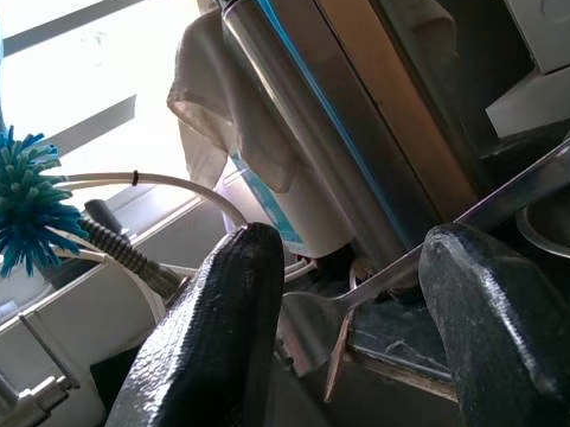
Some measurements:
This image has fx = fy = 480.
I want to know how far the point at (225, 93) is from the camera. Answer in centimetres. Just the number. 40
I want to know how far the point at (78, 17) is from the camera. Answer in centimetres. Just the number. 50
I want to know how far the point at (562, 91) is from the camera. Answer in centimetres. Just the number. 50
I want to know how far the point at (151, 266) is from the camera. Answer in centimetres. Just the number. 33
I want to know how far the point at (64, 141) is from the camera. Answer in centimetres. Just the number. 51
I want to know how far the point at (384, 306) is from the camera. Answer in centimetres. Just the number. 35
